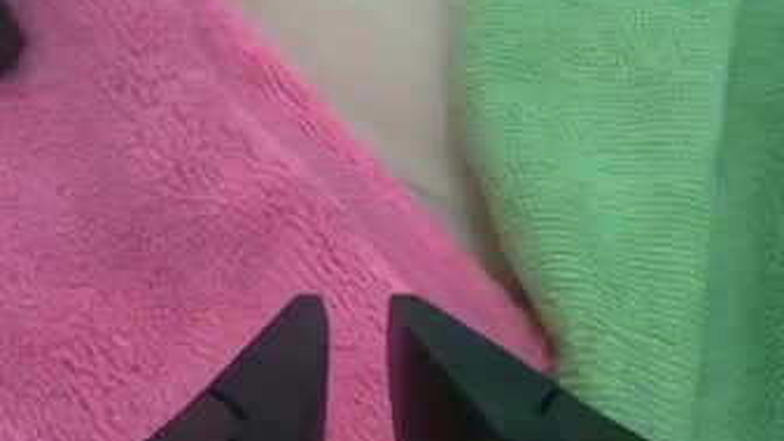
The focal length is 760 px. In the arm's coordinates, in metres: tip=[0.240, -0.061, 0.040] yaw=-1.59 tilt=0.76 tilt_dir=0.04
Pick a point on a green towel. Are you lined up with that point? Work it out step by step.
Green towel: at (743, 45)
Where the gripper would land if it went straight down: (351, 357)
Gap right in the picture ≈ 0.097 m
Gap up in the picture ≈ 0.079 m
Picture right, in the arm's axes = (cos(yaw), sin(yaw)) = (cos(-1.59), sin(-1.59)) = (-0.019, -1.000)
Picture up, in the arm's axes = (-sin(yaw), cos(yaw)) = (1.000, -0.019)
Move = gap right · picture right + gap up · picture up = 0.097 · (-0.019, -1.000) + 0.079 · (1.000, -0.019) = (0.077, -0.099) m
New position = tip + move = (0.240, -0.061) + (0.077, -0.099) = (0.317, -0.160) m
Distance to move = √(0.077² + (-0.099)²) = 0.125 m
Lined up (within 0.02 m)? 0.125 ≥ 0.02, so no
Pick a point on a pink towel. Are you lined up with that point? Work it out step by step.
Pink towel: at (96, 206)
Where the gripper would land if it went straight down: (351, 357)
Gap right in the picture ≈ -0.052 m
Gap up in the picture ≈ 0.032 m
Picture right, in the arm's axes = (cos(yaw), sin(yaw)) = (cos(-1.59), sin(-1.59)) = (-0.019, -1.000)
Picture up, in the arm's axes = (-sin(yaw), cos(yaw)) = (1.000, -0.019)
Move = gap right · picture right + gap up · picture up = -0.052 · (-0.019, -1.000) + 0.032 · (1.000, -0.019) = (0.033, 0.051) m
New position = tip + move = (0.240, -0.061) + (0.033, 0.051) = (0.273, -0.010) m
Distance to move = √(0.033² + 0.051²) = 0.061 m
Lined up (within 0.02 m)? 0.061 ≥ 0.02, so no
